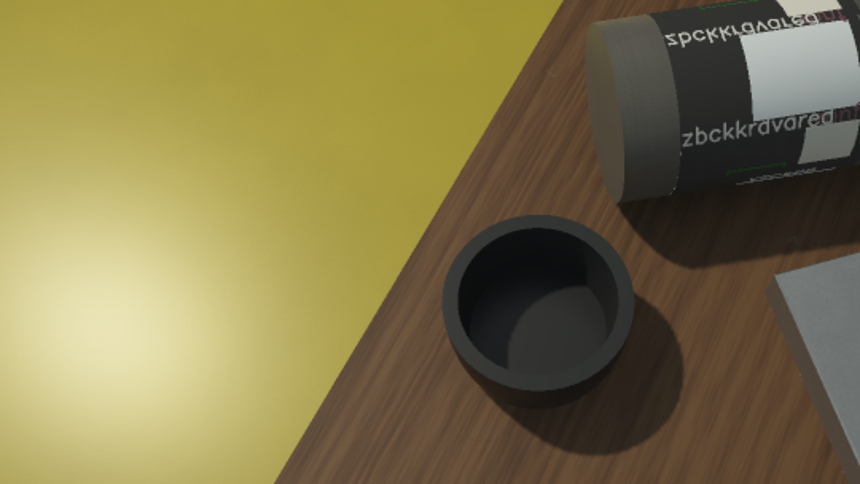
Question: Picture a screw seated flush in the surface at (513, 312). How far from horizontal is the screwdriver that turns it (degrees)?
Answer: 90

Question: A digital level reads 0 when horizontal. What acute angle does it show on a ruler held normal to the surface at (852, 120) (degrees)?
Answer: 29

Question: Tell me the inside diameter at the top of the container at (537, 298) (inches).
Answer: 1.6

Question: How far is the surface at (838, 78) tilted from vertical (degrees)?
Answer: 55

